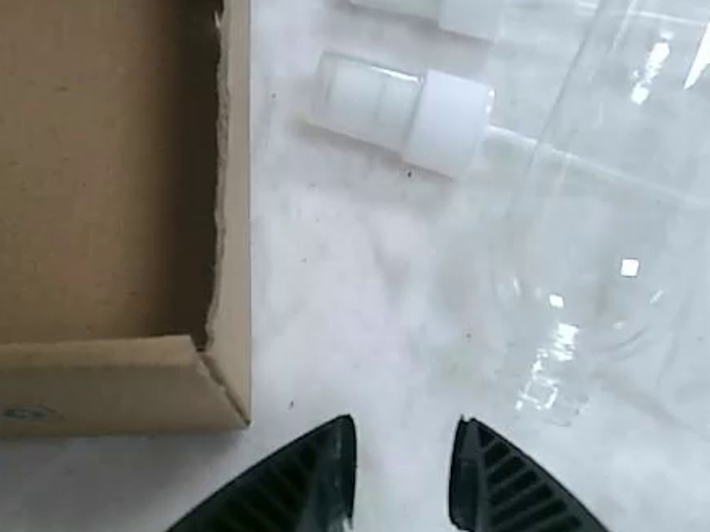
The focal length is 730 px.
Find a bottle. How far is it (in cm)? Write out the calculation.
Pixel: (595, 247)
Edge pixels: (540, 140), (703, 211)
Size in the image = sqrt((703 - 540)^2 + (211 - 140)^2) = 178 px
Real size: about 4.6 cm
Distance from the camera = focal length * real size / size in the image = 730 * 4.6 / 178 = 18.9 cm
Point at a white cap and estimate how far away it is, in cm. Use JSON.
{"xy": [466, 4], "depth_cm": 18.7}
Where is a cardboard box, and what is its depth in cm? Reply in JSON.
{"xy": [57, 257], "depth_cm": 17.4}
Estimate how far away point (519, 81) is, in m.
0.199
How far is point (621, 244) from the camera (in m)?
0.185
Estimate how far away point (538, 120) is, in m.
0.195
